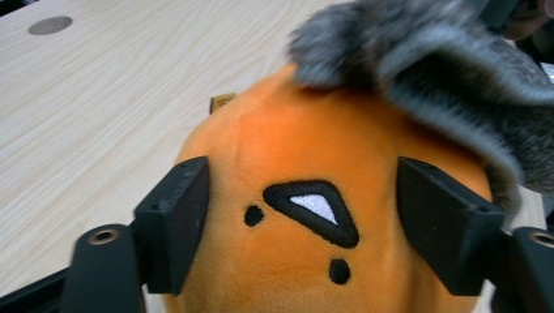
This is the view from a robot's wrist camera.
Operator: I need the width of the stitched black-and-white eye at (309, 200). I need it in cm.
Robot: 1.5 cm.
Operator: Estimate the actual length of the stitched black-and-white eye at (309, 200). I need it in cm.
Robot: 2.6 cm.
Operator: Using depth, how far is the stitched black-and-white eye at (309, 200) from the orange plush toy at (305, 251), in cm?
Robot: 1.5 cm.
